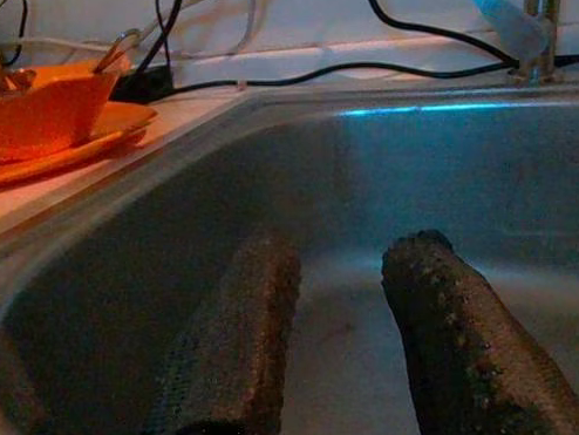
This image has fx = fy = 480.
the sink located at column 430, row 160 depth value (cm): 38.3
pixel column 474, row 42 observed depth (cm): 39.5
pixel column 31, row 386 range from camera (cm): 18.8
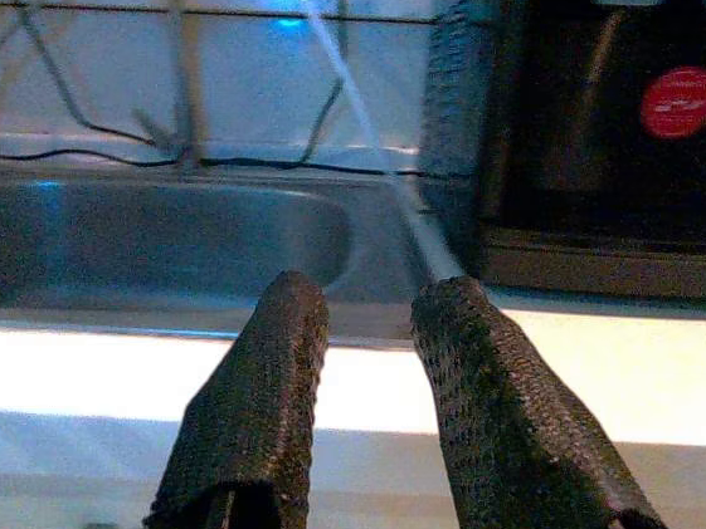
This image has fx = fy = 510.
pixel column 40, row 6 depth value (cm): 59.4
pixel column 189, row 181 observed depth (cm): 60.6
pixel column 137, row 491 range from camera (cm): 21.5
